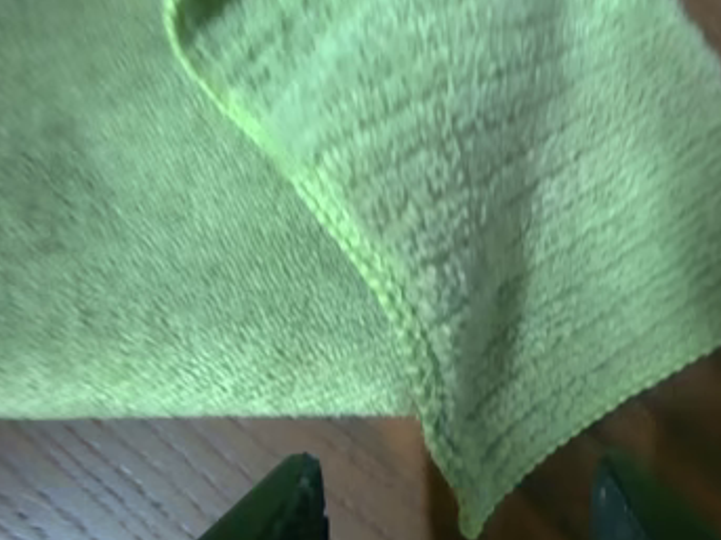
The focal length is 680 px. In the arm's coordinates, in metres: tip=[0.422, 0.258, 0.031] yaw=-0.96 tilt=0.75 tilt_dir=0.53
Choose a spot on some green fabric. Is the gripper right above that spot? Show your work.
Green fabric: pixel (259, 148)
Where the gripper would land: (432, 500)
Gap right in the image ~ -0.038 m
Gap up in the image ~ 0.068 m
Image right, in the arm's axes = (cos(yaw), sin(yaw)) = (cos(-0.96), sin(-0.96)) = (0.574, -0.819)
Image up, in the arm's axes = (-sin(yaw), cos(yaw)) = (0.819, 0.574)
Move = gap right * image right + gap up * image up = -0.038 * (0.574, -0.819) + 0.068 * (0.819, 0.574) = (0.034, 0.070) m
New position = tip + move = (0.422, 0.258) + (0.034, 0.070) = (0.456, 0.328) m
Distance to move = sqrt(0.034**2 + 0.070**2) = 0.078 m
Lined up (within 0.02 m)? 0.078 >= 0.02, so no
